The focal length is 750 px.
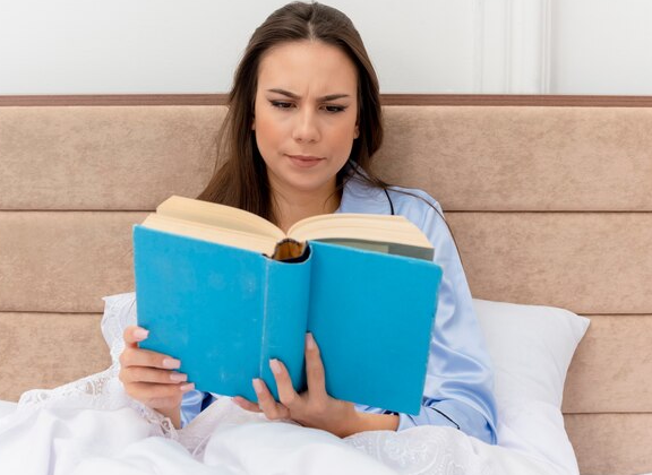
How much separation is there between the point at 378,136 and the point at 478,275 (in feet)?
1.21

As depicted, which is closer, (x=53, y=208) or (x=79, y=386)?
(x=79, y=386)

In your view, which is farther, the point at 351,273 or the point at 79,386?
the point at 79,386

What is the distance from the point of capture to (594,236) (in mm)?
1573

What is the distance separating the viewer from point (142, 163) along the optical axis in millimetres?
1594

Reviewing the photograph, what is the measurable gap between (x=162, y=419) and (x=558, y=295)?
34.4 inches

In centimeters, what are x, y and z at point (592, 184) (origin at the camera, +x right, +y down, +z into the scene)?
(56, -11, 156)

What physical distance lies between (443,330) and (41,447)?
0.68 m

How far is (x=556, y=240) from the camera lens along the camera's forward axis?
158 centimetres

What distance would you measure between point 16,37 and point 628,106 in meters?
1.37

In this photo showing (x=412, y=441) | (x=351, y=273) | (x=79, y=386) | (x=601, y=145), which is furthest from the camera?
(x=601, y=145)

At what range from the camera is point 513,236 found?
1.58m

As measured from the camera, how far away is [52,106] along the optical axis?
63.0 inches

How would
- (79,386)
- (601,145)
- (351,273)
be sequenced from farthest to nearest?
(601,145) → (79,386) → (351,273)

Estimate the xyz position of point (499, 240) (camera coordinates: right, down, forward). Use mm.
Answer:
(368, 6, 1584)

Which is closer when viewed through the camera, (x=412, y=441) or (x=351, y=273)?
(x=351, y=273)

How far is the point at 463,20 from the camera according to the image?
5.54 feet

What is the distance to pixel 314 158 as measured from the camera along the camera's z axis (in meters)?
1.35

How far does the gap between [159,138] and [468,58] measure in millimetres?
714

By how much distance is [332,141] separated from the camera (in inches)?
52.6

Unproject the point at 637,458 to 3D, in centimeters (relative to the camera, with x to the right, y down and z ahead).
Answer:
(67, 47, 160)

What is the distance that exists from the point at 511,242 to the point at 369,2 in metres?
0.62

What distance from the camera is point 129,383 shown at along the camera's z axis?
1.08 metres
